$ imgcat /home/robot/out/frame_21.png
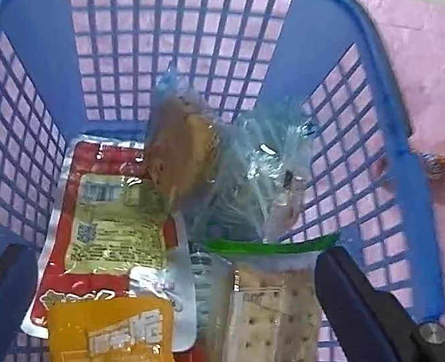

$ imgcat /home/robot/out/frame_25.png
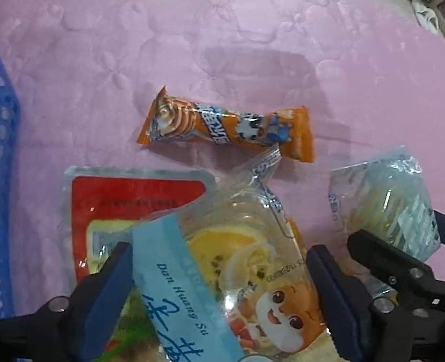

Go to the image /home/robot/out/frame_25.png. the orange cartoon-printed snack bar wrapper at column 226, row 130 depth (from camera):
6 in
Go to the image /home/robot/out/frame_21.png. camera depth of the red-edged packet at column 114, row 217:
9 in
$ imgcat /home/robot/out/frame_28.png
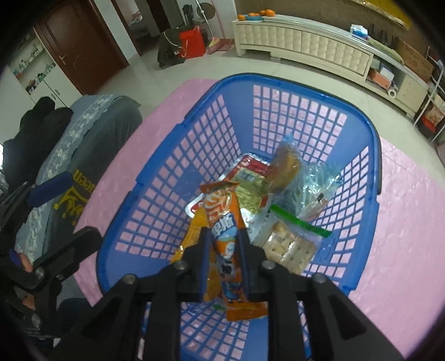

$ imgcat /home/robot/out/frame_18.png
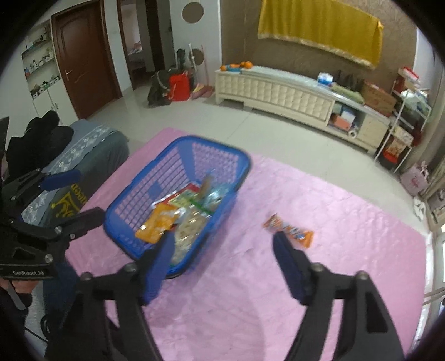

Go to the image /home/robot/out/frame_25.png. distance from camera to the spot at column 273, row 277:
4 in
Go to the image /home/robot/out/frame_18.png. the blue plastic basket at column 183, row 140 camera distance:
14 in
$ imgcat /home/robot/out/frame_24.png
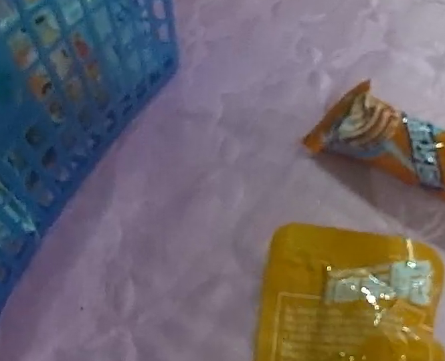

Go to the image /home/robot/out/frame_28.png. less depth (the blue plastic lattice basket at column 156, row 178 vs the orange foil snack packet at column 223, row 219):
the orange foil snack packet
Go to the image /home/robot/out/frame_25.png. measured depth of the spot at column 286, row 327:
4 in
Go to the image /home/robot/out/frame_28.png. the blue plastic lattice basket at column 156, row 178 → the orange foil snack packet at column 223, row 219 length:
3 in
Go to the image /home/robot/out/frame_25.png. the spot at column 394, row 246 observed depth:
5 in
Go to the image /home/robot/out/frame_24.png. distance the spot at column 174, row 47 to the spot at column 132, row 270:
5 in
